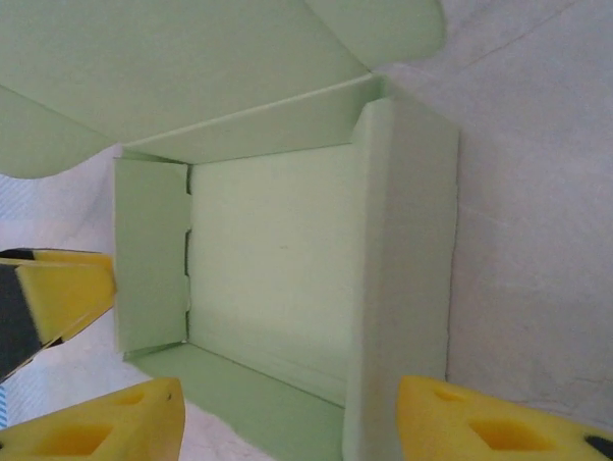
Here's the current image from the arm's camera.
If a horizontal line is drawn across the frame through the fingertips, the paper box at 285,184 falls above it.
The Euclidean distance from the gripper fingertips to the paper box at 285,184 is 4 inches.
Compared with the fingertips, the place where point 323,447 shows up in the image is lower.
